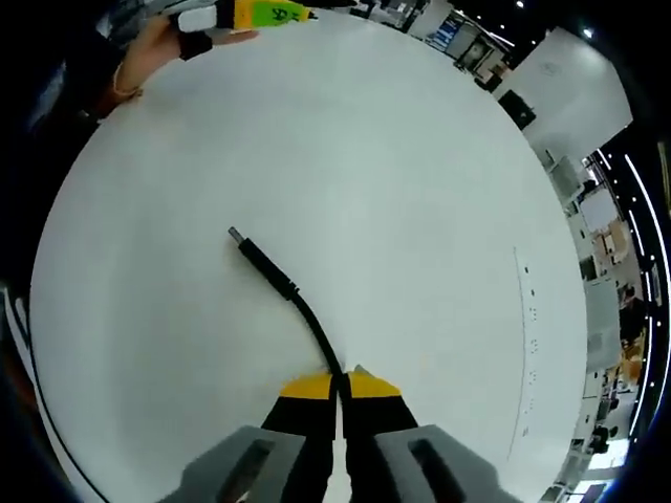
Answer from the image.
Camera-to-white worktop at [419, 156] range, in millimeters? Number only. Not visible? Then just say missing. 210
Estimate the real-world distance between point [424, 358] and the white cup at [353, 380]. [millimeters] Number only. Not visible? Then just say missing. missing
